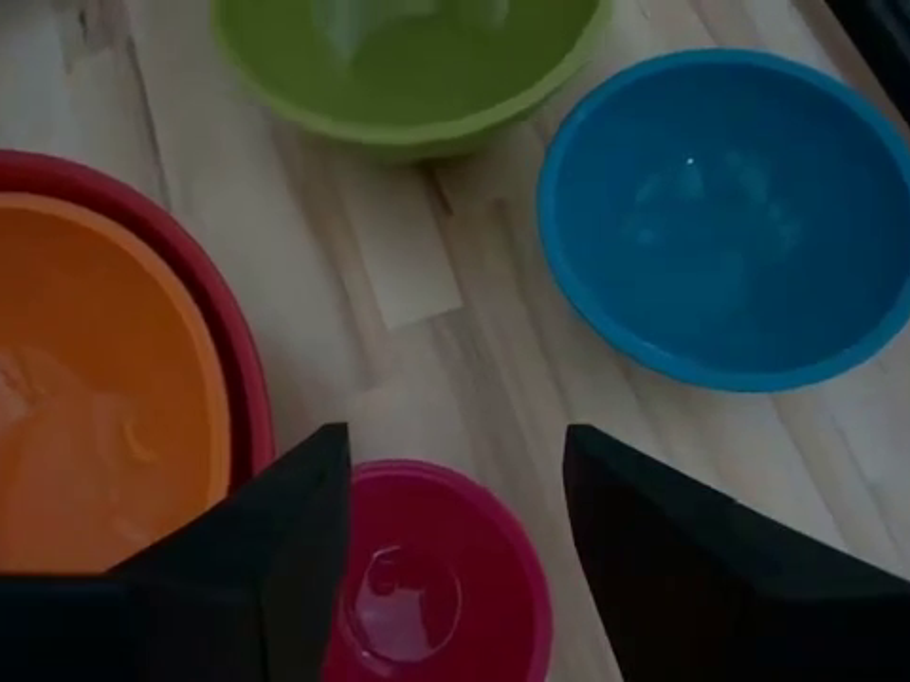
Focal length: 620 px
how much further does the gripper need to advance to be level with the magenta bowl 0.124 m
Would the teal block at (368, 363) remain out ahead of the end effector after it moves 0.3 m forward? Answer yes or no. No teal block in view
